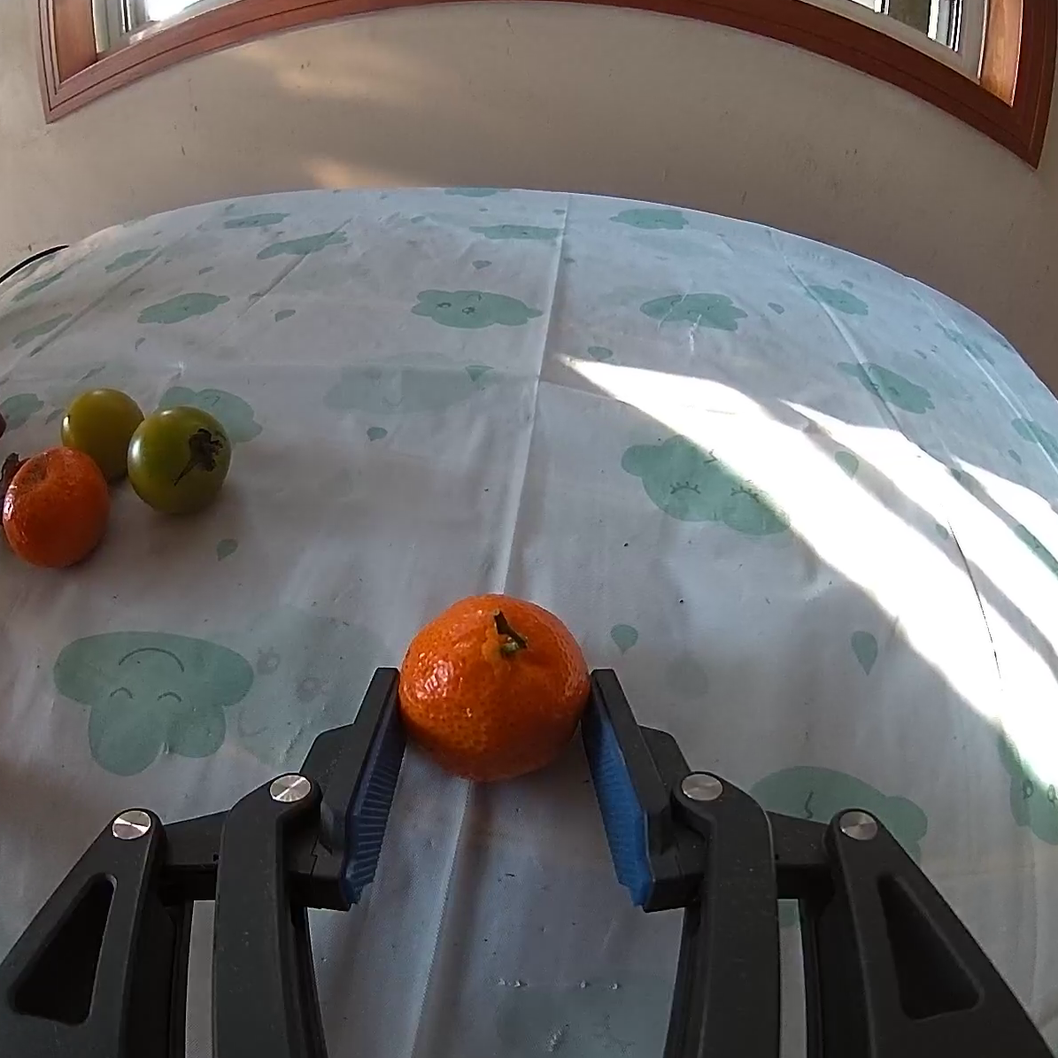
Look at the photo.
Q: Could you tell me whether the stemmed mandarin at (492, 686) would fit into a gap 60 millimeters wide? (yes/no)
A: yes
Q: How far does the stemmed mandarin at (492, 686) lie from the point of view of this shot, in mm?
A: 97
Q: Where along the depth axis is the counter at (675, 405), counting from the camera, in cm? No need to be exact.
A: 20
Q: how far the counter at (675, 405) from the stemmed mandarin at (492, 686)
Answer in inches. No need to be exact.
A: 6
